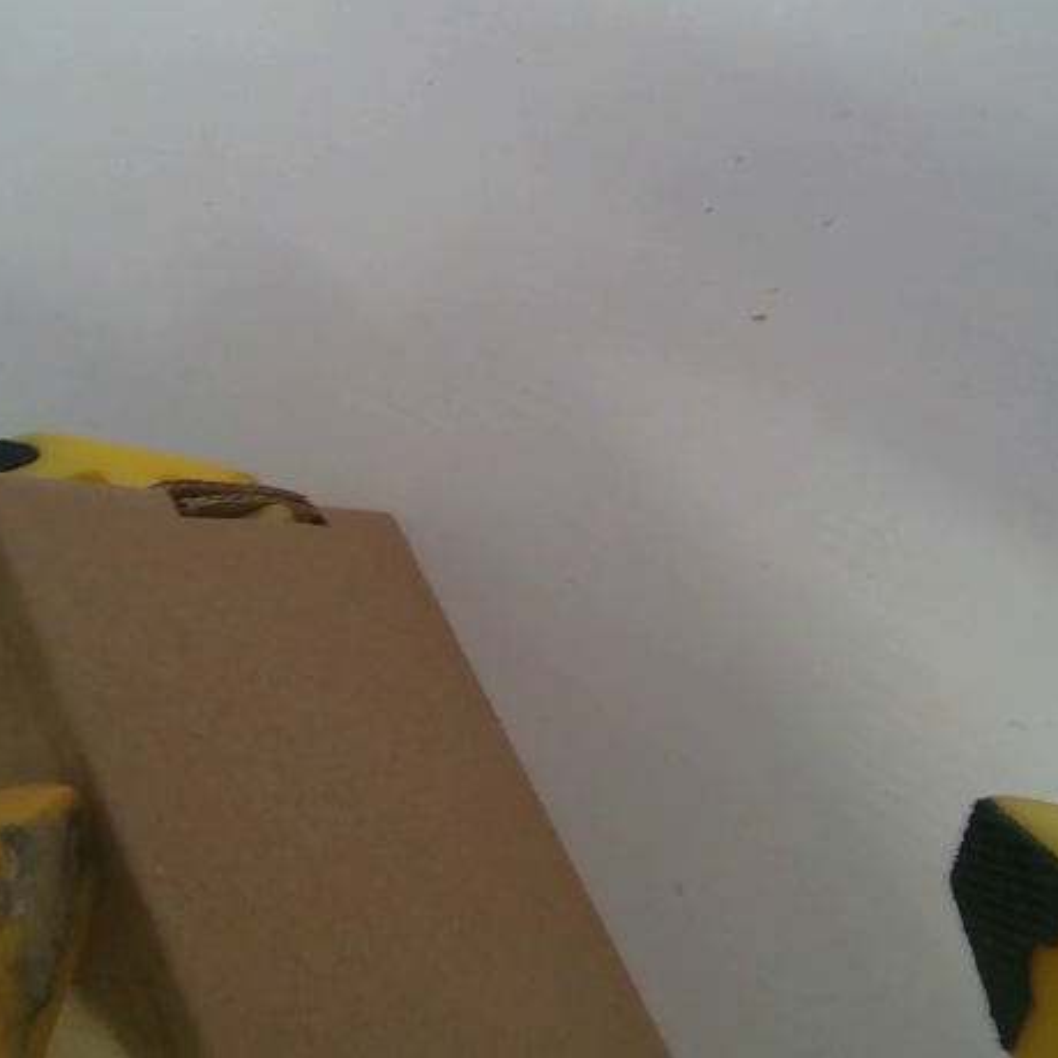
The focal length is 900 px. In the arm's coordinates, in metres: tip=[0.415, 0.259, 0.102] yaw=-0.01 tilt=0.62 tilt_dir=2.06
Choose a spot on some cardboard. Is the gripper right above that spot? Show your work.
Cardboard: pixel (344, 883)
Going straight down, the gripper lands at: (672, 728)
Offset right in the picture: about -0.030 m
Offset up in the picture: about -0.010 m
Picture right, in the arm's axes = (cos(yaw), sin(yaw)) = (cos(-0.01), sin(-0.01)) = (1.000, -0.010)
Picture up, in the arm's axes = (-sin(yaw), cos(yaw)) = (0.010, 1.000)
Move = offset right * picture right + offset up * picture up = -0.030 * (1.000, -0.010) + (-0.010) * (0.010, 1.000) = (-0.030, -0.010) m
Goal = tip + move = (0.415, 0.259) + (-0.030, -0.010) = (0.385, 0.249) m
Distance to move = sqrt((-0.030)^2 + (-0.010)^2) = 0.032 m
Lined up (within 0.02 m)? 0.032 >= 0.02, so no
